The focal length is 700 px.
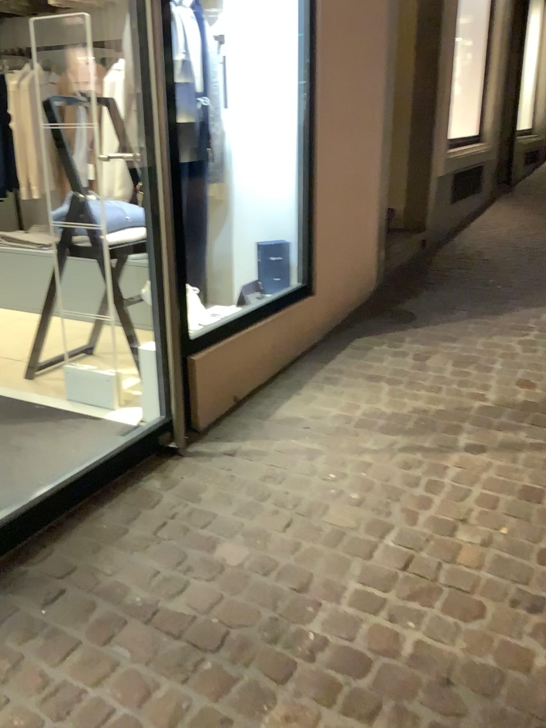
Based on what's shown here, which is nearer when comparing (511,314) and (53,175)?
(511,314)

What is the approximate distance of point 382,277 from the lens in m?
4.73

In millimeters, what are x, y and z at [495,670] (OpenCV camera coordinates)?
(522, 720, 1650)

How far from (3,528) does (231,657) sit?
0.76 metres

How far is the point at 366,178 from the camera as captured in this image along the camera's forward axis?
413 cm

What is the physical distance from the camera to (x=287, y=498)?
2319 millimetres

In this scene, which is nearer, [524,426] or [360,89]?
[524,426]

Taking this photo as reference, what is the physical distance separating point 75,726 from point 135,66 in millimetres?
1901

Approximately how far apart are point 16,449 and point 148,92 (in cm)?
140

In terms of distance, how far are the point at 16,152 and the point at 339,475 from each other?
325cm

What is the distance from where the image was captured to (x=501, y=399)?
3.00 metres

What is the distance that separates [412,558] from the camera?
203 centimetres

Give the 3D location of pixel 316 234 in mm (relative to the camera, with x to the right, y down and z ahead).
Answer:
(225, -662, 3584)

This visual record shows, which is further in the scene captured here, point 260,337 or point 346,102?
point 346,102

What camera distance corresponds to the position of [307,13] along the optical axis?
3226 mm

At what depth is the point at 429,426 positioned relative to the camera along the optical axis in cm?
279

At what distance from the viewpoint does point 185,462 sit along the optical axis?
253cm

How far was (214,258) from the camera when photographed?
4.08 meters

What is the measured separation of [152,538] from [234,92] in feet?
7.75

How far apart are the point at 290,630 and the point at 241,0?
2893 mm

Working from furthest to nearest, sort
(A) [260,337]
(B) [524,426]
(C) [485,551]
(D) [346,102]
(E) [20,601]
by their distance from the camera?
(D) [346,102]
(A) [260,337]
(B) [524,426]
(C) [485,551]
(E) [20,601]

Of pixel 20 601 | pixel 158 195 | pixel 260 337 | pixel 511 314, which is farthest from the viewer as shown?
pixel 511 314

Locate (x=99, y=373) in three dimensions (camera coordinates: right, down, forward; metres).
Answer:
(-0.80, 0.04, 3.22)
